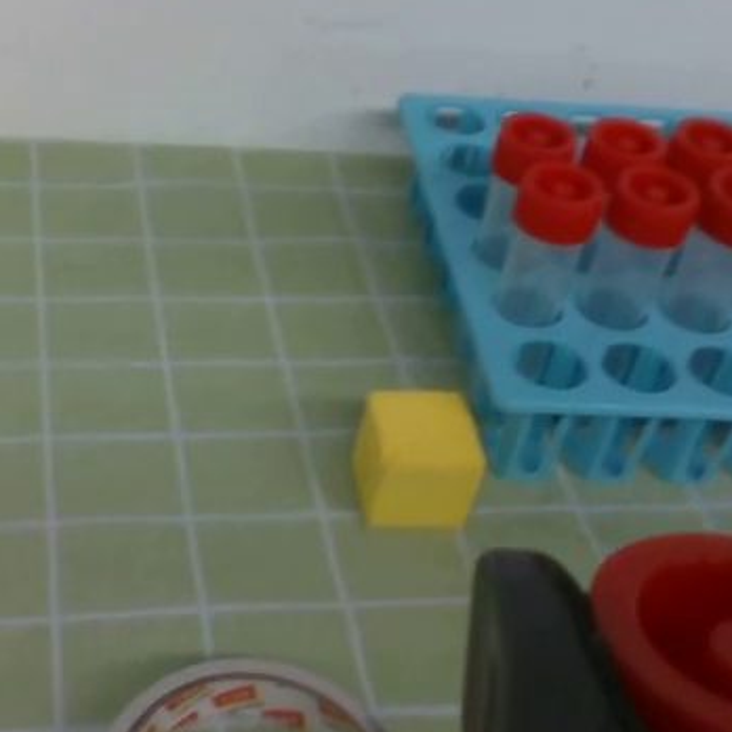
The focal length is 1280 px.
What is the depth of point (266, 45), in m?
0.64
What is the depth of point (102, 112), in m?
0.67
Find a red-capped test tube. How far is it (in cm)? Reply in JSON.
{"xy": [560, 196], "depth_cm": 47.5}
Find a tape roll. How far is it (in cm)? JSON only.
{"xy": [228, 690], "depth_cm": 40.7}
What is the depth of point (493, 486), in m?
0.51
